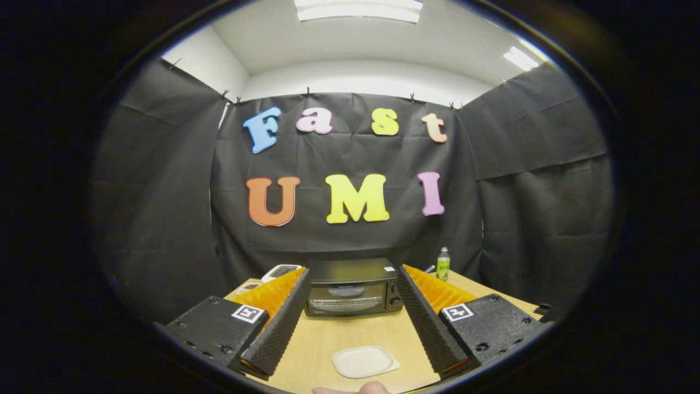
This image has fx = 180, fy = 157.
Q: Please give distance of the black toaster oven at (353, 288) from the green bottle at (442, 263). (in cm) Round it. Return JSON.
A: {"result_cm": 44}
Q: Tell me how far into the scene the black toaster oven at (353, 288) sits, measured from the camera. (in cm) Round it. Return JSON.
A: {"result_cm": 45}
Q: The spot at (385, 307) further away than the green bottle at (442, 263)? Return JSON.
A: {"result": false}
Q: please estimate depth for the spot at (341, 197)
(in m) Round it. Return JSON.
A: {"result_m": 0.95}
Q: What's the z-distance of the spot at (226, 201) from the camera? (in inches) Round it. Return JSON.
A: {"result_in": 31}
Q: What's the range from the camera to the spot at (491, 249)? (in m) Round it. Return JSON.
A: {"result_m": 0.86}
